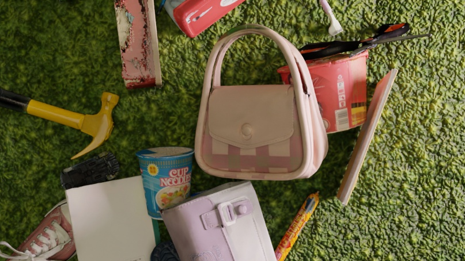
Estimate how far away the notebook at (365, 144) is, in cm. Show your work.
Endpoints: (391, 69), (342, 204)
Physical size ≈ 22.4 cm
Size in pixels = √((391 - 342)² + (204 - 69)²) = 144 px
Focal length ≈ 530 px
Depth = focal length · physical size / size in pixels = 530 · 22.4 / 144 = 82.4 cm
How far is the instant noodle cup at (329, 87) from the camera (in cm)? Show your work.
Endpoints: (277, 72), (366, 72)
Physical size ≈ 14.0 cm
Size in pixels = 366 - 277 = 89 px
Depth = focal length · physical size / size in pixels = 530 · 14.0 / 89 = 83.4 cm
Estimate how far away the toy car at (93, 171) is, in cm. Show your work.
Endpoints: (61, 184), (118, 161)
Physical size ≈ 10.6 cm
Size in pixels = √((118 - 61)² + (184 - 161)²) = 61 px
Depth = focal length · physical size / size in pixels = 530 · 10.6 / 61 = 92.1 cm
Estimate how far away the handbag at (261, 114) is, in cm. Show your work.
Endpoints: (258, 24), (258, 180)
Physical size ≈ 23.7 cm
Size in pixels = 180 - 24 = 156 px
Depth = focal length · physical size / size in pixels = 530 · 23.7 / 156 = 80.5 cm
